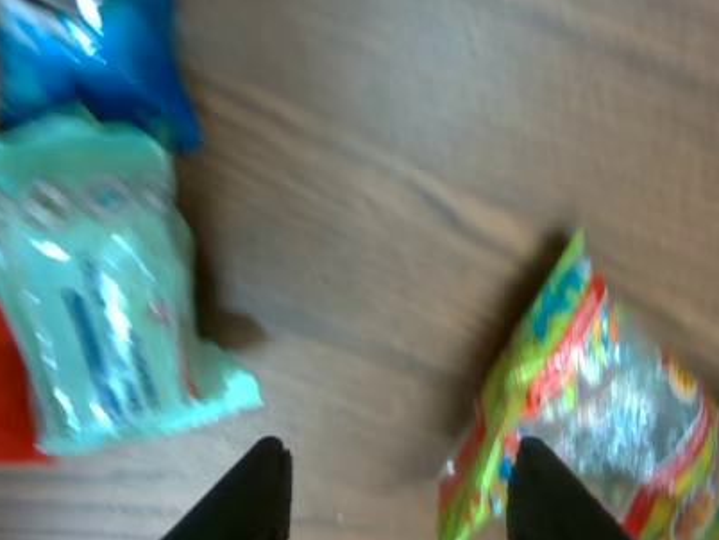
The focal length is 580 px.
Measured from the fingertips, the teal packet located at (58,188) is 13 centimetres away.
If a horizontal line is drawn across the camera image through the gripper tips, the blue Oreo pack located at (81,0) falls above it.
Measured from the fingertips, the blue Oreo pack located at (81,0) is 15 centimetres away.
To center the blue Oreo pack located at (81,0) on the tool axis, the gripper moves 8 centimetres to the left and 7 centimetres up.
